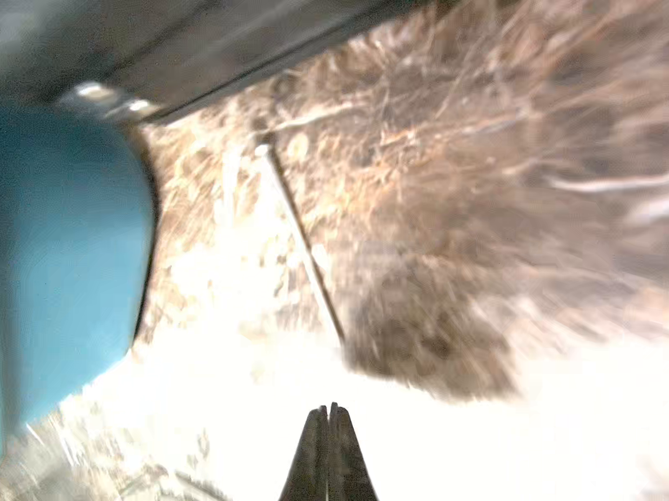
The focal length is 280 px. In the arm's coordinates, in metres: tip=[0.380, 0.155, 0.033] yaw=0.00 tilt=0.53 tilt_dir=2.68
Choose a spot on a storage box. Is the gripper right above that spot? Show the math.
Storage box: pixel (57, 243)
Where the gripper would land: (346, 386)
Offset right in the image ~ -0.087 m
Offset up in the image ~ 0.053 m
Image right, in the arm's axes = (cos(yaw), sin(yaw)) = (cos(0.00), sin(0.00)) = (1.000, 0.000)
Image up, in the arm's axes = (-sin(yaw), cos(yaw)) = (0.000, 1.000)
Move = offset right * image right + offset up * image up = -0.087 * (1.000, 0.000) + 0.053 * (0.000, 1.000) = (-0.087, 0.053) m
New position = tip + move = (0.380, 0.155) + (-0.087, 0.053) = (0.293, 0.208) m
Distance to move = sqrt((-0.087)**2 + 0.053**2) = 0.102 m
Lined up (within 0.02 m)? 0.102 >= 0.02, so no
